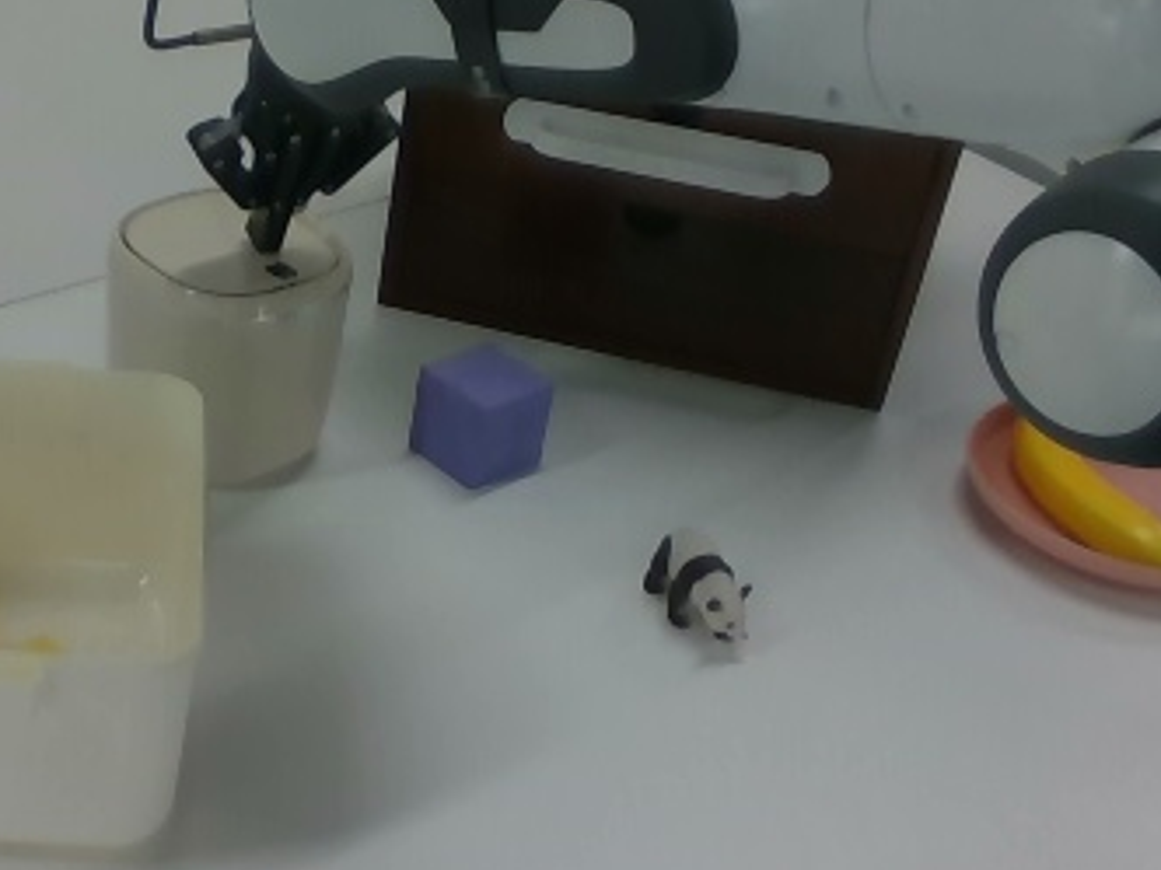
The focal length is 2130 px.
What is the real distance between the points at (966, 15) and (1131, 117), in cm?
6.4
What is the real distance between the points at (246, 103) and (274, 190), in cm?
6.4
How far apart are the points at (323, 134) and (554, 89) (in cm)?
33.1
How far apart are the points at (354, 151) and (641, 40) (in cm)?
40.5
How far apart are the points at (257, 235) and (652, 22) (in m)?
0.455
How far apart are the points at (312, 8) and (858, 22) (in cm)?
24.5
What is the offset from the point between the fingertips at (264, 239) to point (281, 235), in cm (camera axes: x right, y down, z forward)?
1.0, -0.1, -1.4
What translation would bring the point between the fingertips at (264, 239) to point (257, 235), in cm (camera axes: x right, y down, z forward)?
-0.4, -0.1, -1.7
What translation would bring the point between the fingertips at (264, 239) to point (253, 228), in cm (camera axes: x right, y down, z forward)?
-0.6, -0.4, -2.3
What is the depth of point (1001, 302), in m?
0.695
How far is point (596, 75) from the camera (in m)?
0.834
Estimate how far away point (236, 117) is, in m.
1.154
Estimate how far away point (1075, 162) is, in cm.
75.6
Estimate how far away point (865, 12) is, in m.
0.767
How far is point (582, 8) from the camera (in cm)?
82.4
